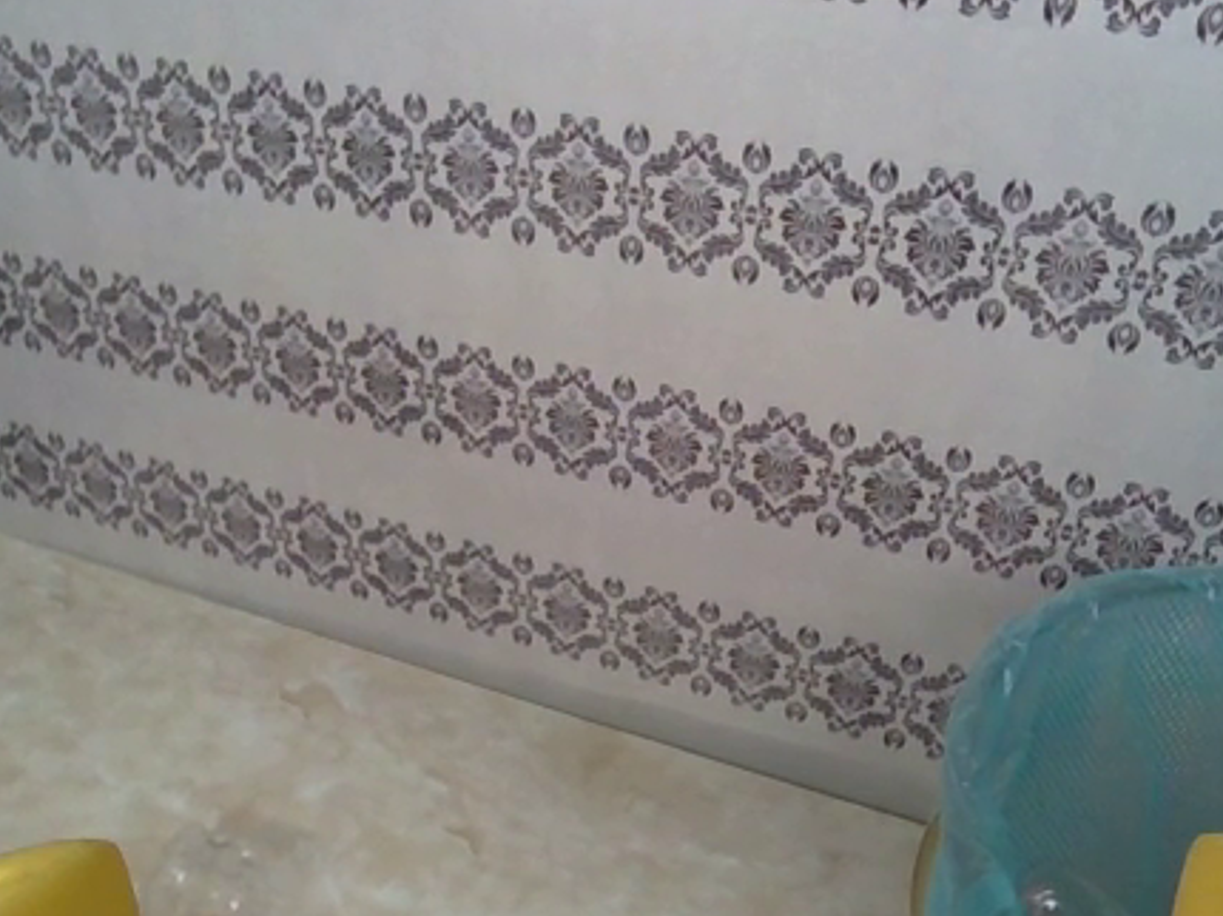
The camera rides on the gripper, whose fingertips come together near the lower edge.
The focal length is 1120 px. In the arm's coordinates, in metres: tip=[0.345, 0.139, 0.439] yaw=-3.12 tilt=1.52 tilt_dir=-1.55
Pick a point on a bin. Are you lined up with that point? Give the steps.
Bin: pixel (1164, 718)
Spot straight below the gripper: below the picture
Error right in the picture: about 0.196 m
Error up in the picture: about 0.245 m
Picture right, in the arm's axes = (cos(yaw), sin(yaw)) = (cos(-3.12), sin(-3.12)) = (-1.000, -0.022)
Picture up, in the arm's axes = (-sin(yaw), cos(yaw)) = (0.022, -1.000)
Move = error right * picture right + error up * picture up = 0.196 * (-1.000, -0.022) + 0.245 * (0.022, -1.000) = (-0.191, -0.249) m
New position = tip + move = (0.345, 0.139) + (-0.191, -0.249) = (0.154, -0.110) m
Length of the move = sqrt((-0.191)^2 + (-0.249)^2) = 0.314 m
Lined up (within 0.02 m)? 0.314 >= 0.02, so no
